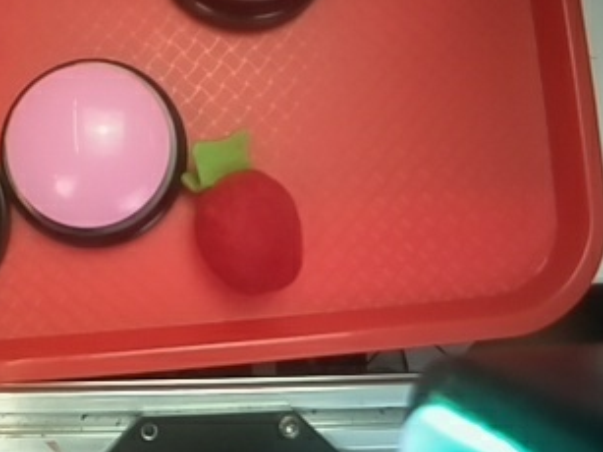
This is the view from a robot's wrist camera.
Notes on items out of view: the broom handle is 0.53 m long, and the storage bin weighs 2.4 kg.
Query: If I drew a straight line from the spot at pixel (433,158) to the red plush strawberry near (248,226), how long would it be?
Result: about 108 mm
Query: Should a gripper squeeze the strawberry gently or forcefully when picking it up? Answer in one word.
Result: Gently
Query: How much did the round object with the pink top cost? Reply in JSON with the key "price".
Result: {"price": "can't tell from the photo"}
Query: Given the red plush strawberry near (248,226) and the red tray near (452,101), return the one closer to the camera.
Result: the red plush strawberry
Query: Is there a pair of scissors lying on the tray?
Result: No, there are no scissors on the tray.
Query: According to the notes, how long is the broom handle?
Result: The broom handle is 0.53 m long.
